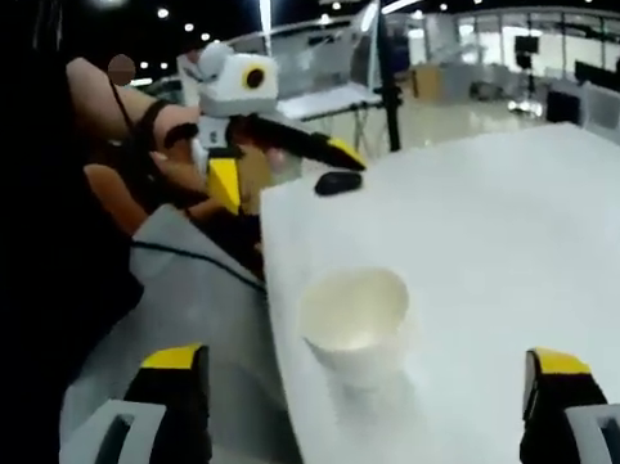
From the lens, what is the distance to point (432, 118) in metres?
3.566

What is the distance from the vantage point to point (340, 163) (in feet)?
0.905

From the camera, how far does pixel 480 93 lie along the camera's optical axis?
12.716ft

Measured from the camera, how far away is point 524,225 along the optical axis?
31.6 cm

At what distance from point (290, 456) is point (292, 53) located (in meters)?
5.910

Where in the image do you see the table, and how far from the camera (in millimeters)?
(556,240), 269 millimeters

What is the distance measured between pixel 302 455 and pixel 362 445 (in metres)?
0.051

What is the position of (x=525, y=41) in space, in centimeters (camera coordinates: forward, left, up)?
(246.4, -315.8, 308.5)

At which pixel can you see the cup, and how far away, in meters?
(354, 320), 0.160 meters

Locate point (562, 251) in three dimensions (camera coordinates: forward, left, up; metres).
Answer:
(0.252, -0.337, -0.027)

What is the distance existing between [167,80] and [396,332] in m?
6.374

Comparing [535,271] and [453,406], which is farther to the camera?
[535,271]

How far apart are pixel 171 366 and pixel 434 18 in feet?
18.671

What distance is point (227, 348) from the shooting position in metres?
0.252

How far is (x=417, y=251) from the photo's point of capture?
34.1cm

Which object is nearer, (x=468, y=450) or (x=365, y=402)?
(x=468, y=450)

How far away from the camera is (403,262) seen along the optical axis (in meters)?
0.331

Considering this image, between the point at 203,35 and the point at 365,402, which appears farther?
the point at 203,35

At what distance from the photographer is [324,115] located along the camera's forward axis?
57.9 cm
